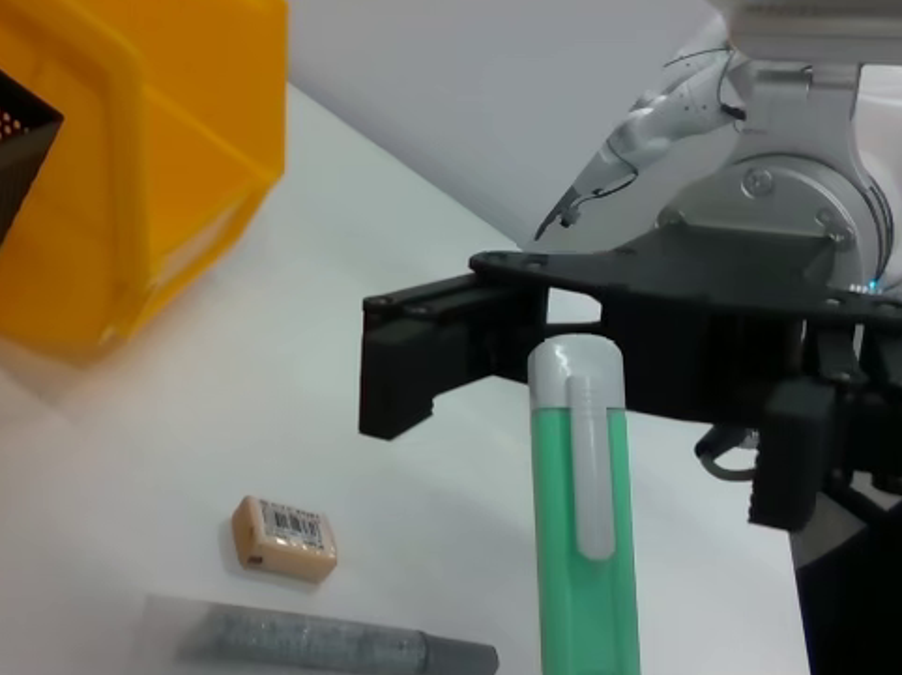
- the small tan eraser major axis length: 35 millimetres
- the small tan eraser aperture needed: 22 millimetres
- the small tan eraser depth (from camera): 370 millimetres
